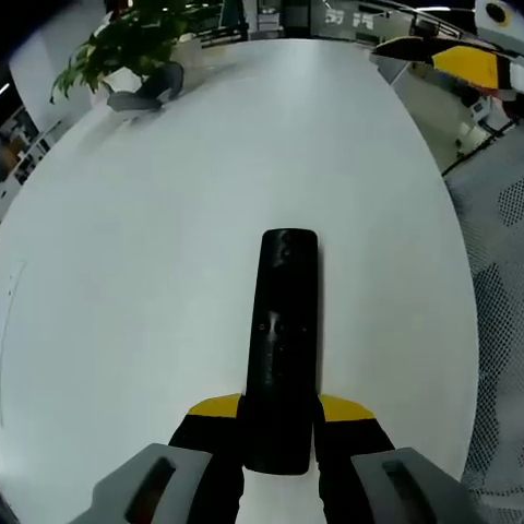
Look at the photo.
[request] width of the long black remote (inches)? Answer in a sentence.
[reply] Side to side, the width of the long black remote is about 1.3 inches.
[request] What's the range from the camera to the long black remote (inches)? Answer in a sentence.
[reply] The scene depth at the long black remote is 3.9 inches.
